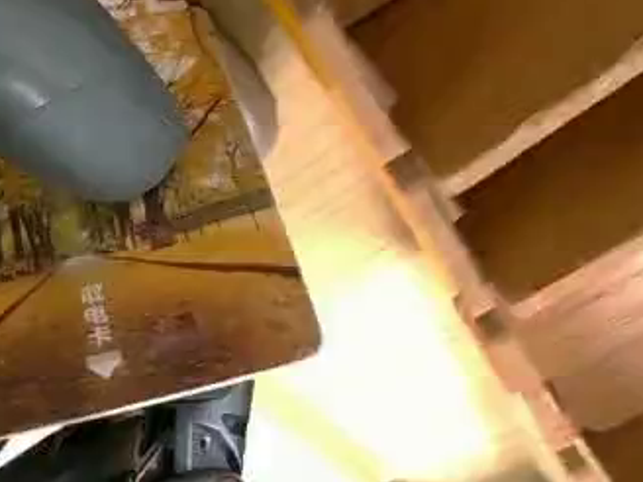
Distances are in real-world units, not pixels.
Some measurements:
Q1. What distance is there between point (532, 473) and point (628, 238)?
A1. Around 21.3 centimetres, point to point.

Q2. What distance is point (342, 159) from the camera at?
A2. Close to 21.7 centimetres.

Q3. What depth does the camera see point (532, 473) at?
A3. Approximately 33.0 centimetres.

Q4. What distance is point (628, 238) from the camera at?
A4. Roughly 13.9 centimetres.

